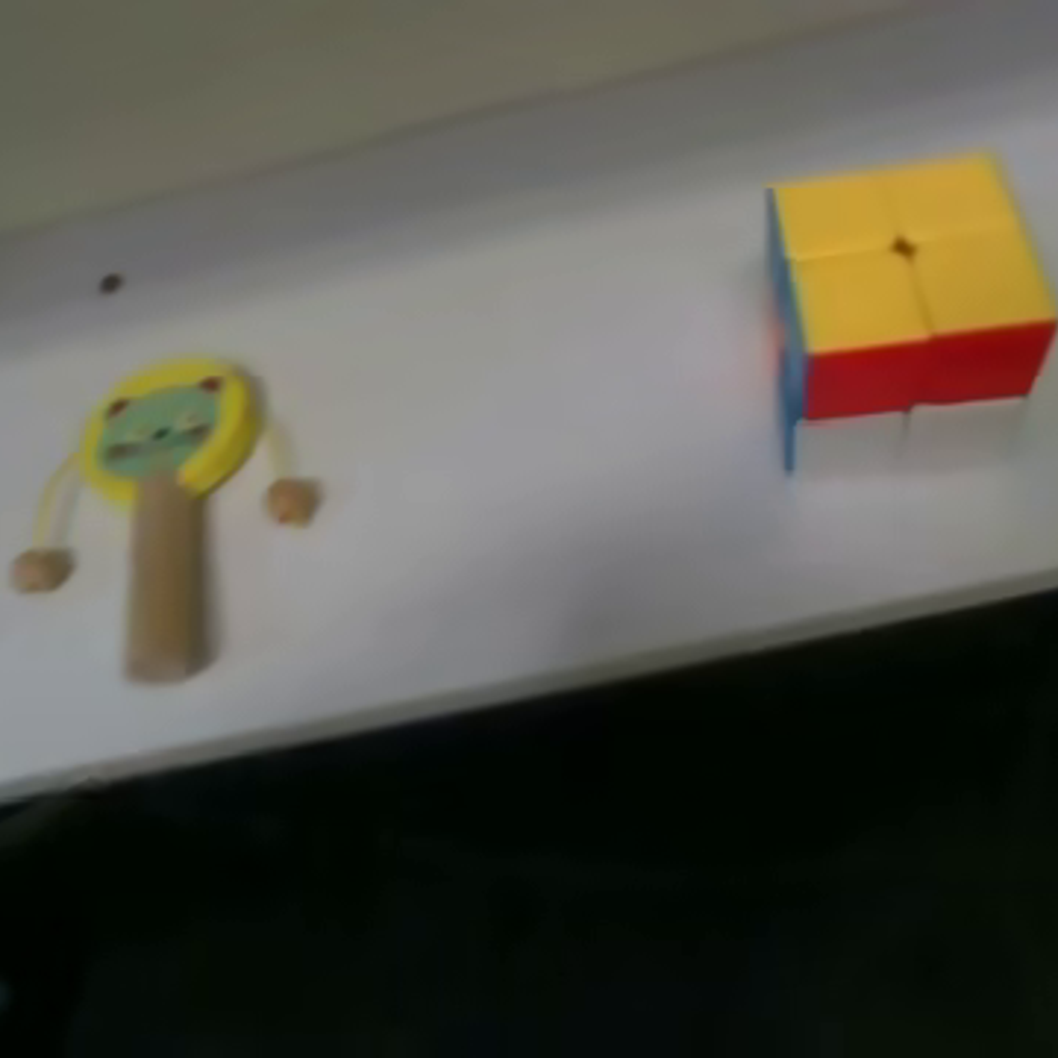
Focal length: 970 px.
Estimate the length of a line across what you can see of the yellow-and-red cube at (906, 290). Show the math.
True size: about 5.7 cm
Endpoints: (888, 169), (924, 405)
Apparent size = sqrt((924 - 888)^2 + (405 - 169)^2) = 239 px
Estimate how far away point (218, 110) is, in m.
0.312
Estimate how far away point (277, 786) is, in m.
0.318
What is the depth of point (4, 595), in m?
0.267
